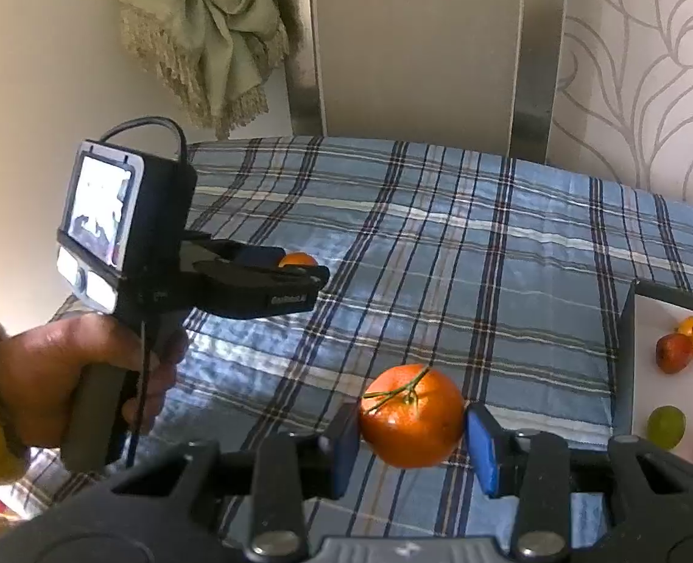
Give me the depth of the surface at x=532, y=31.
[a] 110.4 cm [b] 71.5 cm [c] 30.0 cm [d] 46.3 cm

[d] 46.3 cm

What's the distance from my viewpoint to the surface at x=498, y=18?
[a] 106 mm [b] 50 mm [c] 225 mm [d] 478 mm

[d] 478 mm

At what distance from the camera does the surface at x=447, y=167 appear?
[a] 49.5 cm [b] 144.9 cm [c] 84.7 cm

[a] 49.5 cm

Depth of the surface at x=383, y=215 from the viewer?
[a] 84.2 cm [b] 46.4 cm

[b] 46.4 cm

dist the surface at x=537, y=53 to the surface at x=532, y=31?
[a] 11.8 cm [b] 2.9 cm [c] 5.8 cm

[b] 2.9 cm

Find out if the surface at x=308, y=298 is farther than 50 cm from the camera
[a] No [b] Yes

[a] No

